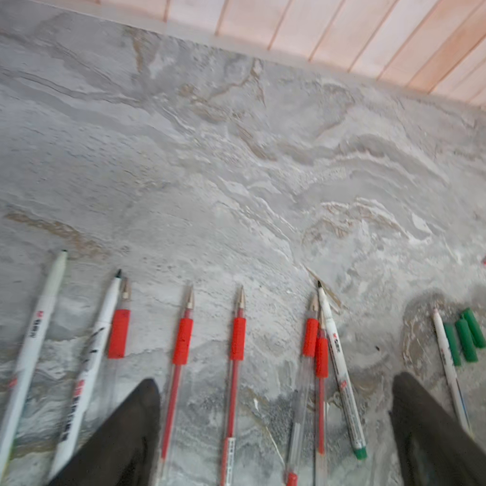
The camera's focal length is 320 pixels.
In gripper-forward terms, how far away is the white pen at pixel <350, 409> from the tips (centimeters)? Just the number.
10.4
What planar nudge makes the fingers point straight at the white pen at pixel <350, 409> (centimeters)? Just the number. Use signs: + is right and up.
6.0, -17.2
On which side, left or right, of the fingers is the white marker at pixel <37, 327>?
left
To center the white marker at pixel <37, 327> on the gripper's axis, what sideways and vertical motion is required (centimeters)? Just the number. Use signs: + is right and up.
-14.8, -6.4
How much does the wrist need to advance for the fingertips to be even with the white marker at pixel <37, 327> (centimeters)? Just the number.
8.3
